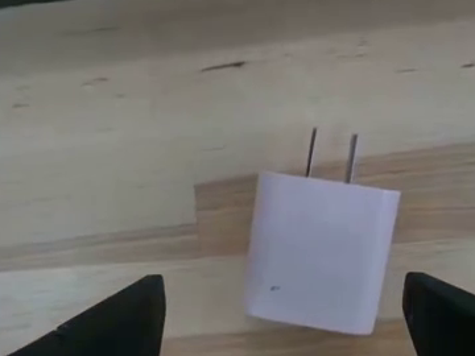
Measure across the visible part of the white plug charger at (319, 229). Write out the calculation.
Physical span ~ 4.1 cm
Edge pixels: (252, 218), (390, 241)
Span in the image = sqrt((390 - 252)**2 + (241 - 218)**2) = 140 px
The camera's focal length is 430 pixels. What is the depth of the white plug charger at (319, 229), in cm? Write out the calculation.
Distance from the camera = focal length * physical span / span in the image = 430 * 4.1 / 140 = 12.6 cm
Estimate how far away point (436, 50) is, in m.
0.146
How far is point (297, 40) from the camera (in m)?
0.149
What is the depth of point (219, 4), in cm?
15.0
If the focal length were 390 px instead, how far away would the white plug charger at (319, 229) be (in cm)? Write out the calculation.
Distance from the camera = focal length * physical span / span in the image = 390 * 4.1 / 140 = 11.4 cm
